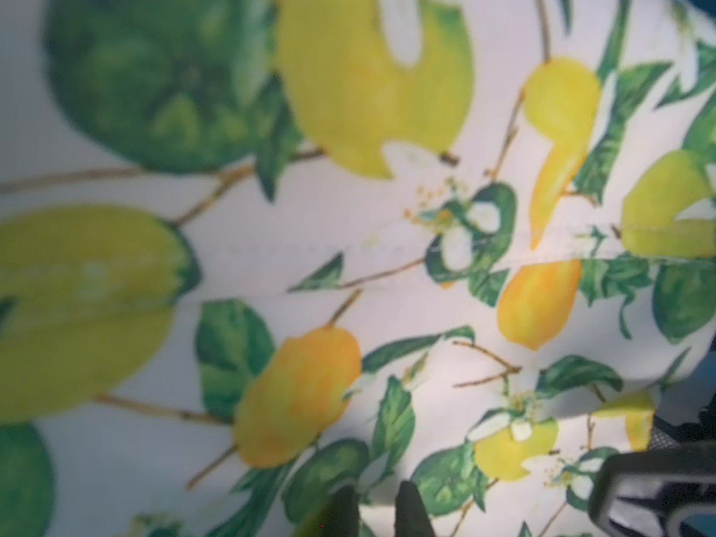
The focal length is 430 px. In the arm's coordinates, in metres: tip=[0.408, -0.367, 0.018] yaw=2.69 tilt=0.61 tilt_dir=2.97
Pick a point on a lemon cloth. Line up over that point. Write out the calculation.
Lemon cloth: at (370, 167)
Spot straight below the gripper: (374, 485)
Error right in the image ≈ -0.007 m
Error up in the image ≈ 0.068 m
Image right, in the arm's axes = (cos(yaw), sin(yaw)) = (cos(2.69), sin(2.69)) = (-0.900, 0.436)
Image up, in the arm's axes = (-sin(yaw), cos(yaw)) = (-0.436, -0.900)
Move = error right × image right + error up × image up = -0.007 × (-0.900, 0.436) + 0.068 × (-0.436, -0.900) = (-0.023, -0.064) m
Goal = tip + move = (0.408, -0.367) + (-0.023, -0.064) = (0.385, -0.431) m
Length of the move = √((-0.023)² + (-0.064)²) = 0.068 m
Lined up already (within 0.02 m)? 0.068 ≥ 0.02, so no
